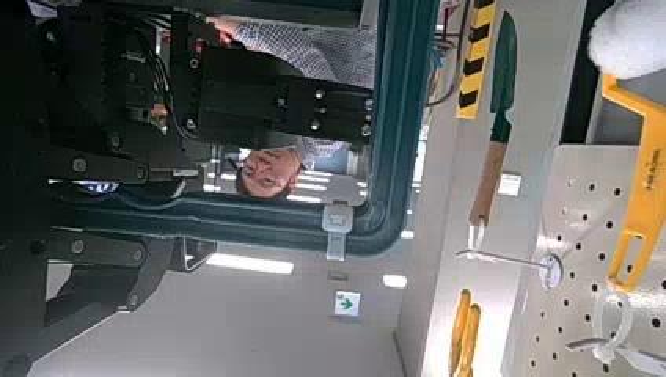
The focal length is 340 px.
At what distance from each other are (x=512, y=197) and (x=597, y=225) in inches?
77.13

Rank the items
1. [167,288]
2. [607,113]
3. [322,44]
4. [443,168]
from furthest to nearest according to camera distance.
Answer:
1. [167,288]
2. [443,168]
3. [322,44]
4. [607,113]

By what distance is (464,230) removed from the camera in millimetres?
2118

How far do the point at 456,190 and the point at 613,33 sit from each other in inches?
78.71

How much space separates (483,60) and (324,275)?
98.56 inches

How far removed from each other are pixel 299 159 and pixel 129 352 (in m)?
2.757

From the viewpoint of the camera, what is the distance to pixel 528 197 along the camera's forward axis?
6.785 feet

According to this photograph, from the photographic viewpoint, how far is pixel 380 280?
11.745ft

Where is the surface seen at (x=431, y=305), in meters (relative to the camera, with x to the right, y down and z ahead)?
(0.638, 0.752, 2.258)

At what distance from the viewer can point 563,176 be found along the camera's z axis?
359 millimetres

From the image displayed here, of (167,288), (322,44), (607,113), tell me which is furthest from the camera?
(167,288)

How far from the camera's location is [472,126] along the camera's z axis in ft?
6.689

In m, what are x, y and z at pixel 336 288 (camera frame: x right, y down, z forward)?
(0.018, 0.984, 3.500)

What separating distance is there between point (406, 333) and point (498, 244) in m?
1.166

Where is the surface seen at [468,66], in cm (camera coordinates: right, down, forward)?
(82.0, -77.3, 208.0)

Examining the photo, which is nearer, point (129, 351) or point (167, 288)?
point (129, 351)

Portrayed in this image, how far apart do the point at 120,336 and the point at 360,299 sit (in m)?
2.192

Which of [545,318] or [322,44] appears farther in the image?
[322,44]

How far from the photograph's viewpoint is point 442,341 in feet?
7.454

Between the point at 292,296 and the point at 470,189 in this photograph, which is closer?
the point at 470,189

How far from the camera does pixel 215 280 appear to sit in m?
3.474

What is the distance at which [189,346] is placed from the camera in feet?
9.617

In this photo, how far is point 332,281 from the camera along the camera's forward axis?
3548 mm
